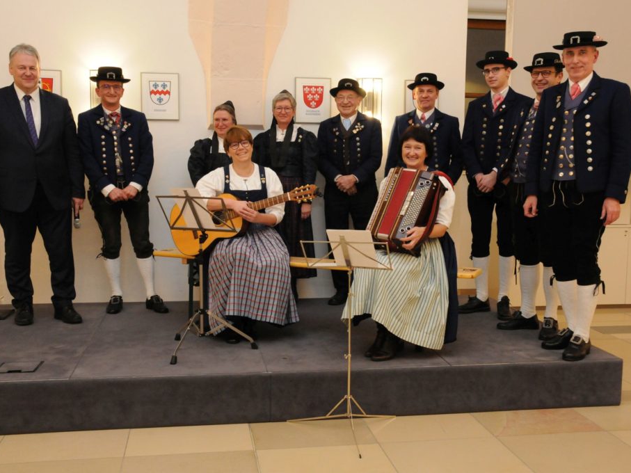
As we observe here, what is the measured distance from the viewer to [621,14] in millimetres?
5768

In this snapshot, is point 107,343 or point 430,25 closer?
point 107,343

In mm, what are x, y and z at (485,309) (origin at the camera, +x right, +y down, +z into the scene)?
(1199, 516, 4769)

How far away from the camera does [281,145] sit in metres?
4.84

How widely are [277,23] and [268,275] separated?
6.98ft

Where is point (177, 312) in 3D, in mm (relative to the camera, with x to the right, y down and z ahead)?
(-952, 527, 4695)

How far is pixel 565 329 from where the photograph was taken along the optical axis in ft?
12.8

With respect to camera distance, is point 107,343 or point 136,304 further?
point 136,304

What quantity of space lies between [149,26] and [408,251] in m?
2.66

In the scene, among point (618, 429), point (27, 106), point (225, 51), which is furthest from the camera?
point (225, 51)

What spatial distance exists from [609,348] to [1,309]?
13.8 feet

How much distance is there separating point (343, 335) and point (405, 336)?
0.59m

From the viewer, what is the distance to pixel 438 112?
4790 millimetres

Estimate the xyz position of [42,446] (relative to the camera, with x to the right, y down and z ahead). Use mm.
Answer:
(-1224, 943, 3043)

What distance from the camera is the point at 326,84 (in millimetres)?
5152

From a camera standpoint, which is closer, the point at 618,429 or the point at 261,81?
the point at 618,429

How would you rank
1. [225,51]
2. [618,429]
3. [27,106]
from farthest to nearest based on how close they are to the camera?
[225,51]
[27,106]
[618,429]

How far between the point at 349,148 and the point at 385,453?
8.11 feet

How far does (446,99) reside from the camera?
538 centimetres

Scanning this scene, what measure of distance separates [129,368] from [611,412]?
2496 mm

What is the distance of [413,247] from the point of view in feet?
11.9

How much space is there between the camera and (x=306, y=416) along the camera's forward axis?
11.1 feet

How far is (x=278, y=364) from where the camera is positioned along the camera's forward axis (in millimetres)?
3456
